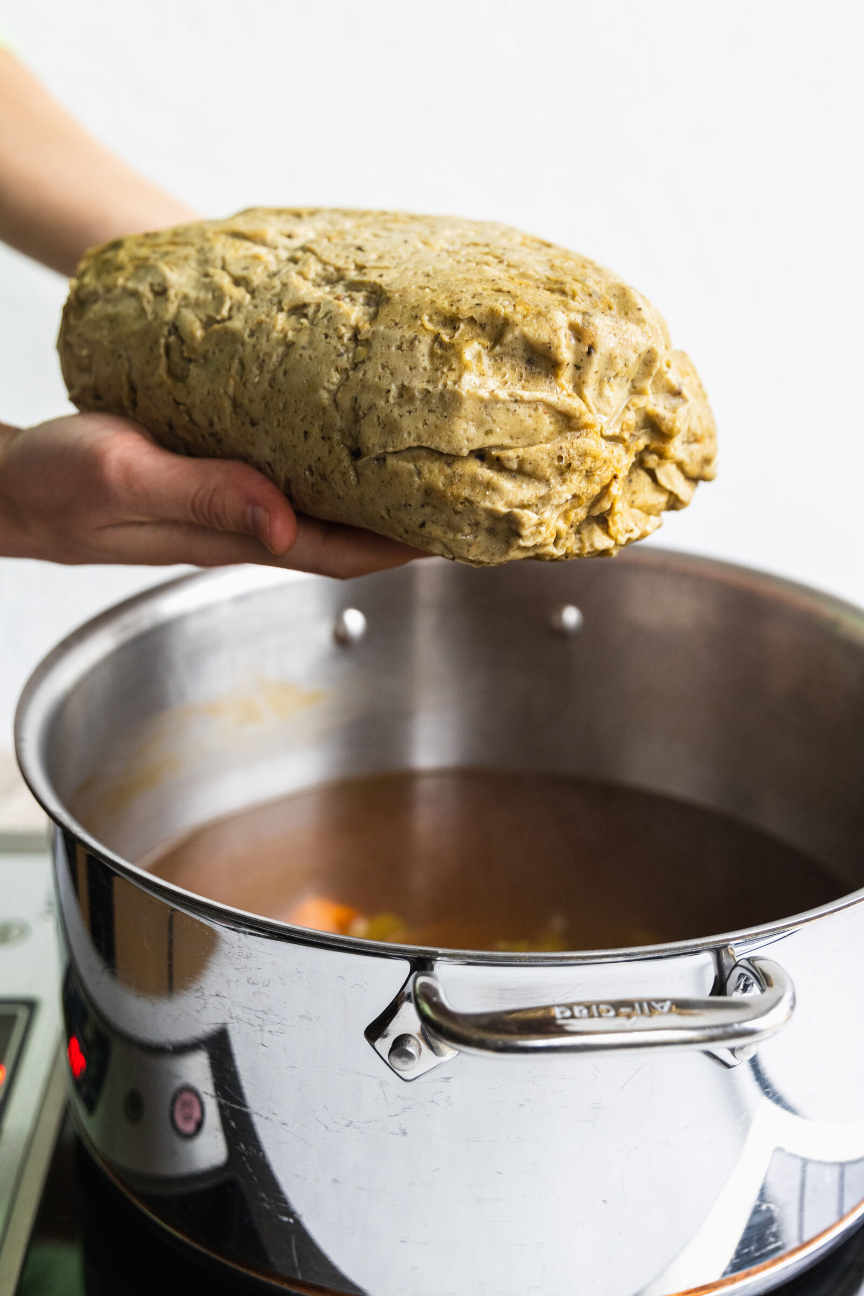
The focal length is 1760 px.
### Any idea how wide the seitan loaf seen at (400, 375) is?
115 millimeters

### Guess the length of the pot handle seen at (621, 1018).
110 millimeters

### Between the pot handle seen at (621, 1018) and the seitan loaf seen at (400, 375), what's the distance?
236 millimeters

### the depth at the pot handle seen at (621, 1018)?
524 millimeters

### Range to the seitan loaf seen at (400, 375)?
618 millimeters

